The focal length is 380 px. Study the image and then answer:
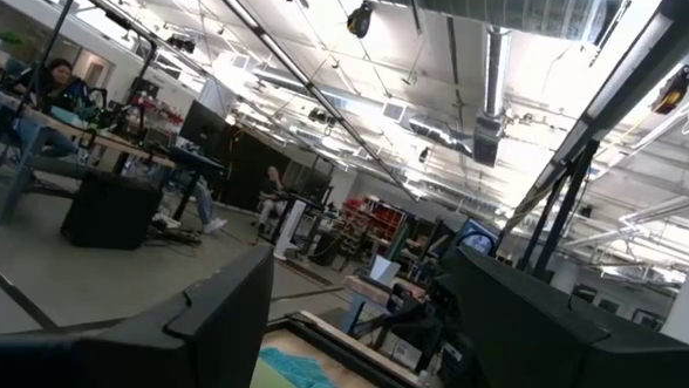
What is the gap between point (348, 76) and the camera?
4849 millimetres

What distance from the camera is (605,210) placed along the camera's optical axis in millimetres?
4539

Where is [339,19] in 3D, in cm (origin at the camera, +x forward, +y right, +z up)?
(370.9, -5.4, 170.3)

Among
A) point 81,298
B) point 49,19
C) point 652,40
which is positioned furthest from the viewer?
point 49,19

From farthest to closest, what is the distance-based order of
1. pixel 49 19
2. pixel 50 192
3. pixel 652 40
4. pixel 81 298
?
1. pixel 49 19
2. pixel 50 192
3. pixel 81 298
4. pixel 652 40

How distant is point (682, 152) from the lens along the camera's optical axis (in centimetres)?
307.0

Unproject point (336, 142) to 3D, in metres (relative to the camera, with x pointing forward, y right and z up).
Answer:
(5.380, -0.112, 0.727)

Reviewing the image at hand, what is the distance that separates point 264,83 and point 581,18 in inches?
159.53

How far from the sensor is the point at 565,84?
3.131 meters

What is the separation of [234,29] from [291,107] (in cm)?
120.8

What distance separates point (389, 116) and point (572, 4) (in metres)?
3.088

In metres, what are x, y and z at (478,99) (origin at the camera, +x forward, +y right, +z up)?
(3.948, 1.382, 0.980)

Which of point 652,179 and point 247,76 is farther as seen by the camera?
point 247,76

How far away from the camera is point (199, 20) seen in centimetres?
499.5

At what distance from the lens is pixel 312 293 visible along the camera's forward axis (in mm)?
4251

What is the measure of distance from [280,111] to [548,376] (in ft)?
17.908

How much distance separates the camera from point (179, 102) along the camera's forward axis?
4.836 m

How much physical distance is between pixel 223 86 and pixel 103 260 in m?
3.019

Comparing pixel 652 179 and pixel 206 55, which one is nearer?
pixel 652 179

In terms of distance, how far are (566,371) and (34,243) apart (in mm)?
3430

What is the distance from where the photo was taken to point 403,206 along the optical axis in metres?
5.385

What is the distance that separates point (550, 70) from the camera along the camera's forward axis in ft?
10.057

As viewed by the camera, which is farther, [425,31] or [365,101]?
[365,101]
